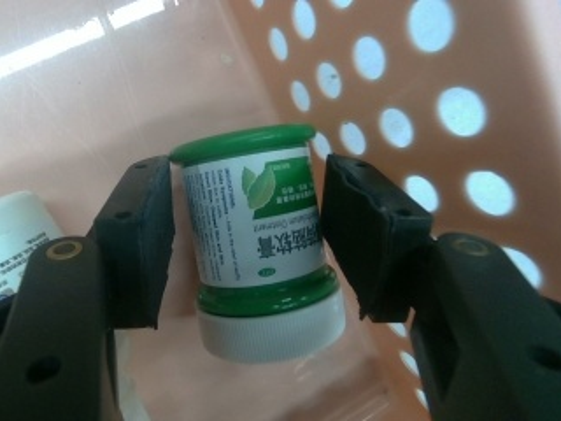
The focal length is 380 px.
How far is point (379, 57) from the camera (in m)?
0.075
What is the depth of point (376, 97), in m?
0.081
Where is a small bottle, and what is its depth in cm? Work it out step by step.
Position in the image: (270, 299)
Edge pixels: (240, 133), (279, 359)
Size in pixels = sqrt((279 - 240)^2 + (359 - 133)^2) = 229 px
Actual size: about 5.2 cm
Distance from the camera = focal length * actual size / size in pixels = 380 * 5.2 / 229 = 8.6 cm
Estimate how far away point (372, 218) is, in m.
0.070
